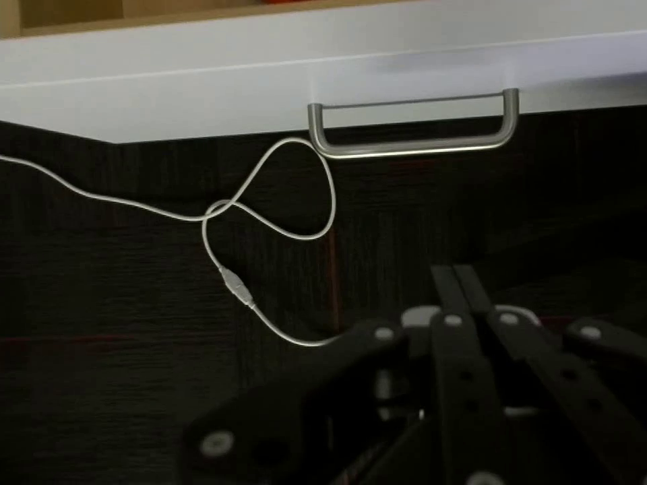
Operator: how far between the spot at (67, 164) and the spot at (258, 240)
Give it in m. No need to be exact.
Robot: The distance separating the spot at (67, 164) and the spot at (258, 240) is roughly 0.45 meters.
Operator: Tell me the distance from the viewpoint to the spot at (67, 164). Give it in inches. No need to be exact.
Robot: The distance from the camera to the spot at (67, 164) is 43 inches.
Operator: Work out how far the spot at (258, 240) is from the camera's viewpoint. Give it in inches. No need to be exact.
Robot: From the viewpoint of this photo, the spot at (258, 240) is 40 inches away.
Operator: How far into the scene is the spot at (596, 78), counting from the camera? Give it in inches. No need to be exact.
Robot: The distance between the lens and the spot at (596, 78) is 9 inches.
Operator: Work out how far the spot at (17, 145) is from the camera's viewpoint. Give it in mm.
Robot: Along the camera's viewing axis, the spot at (17, 145) is 1110 millimeters out.
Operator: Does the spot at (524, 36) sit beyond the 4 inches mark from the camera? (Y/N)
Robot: Y
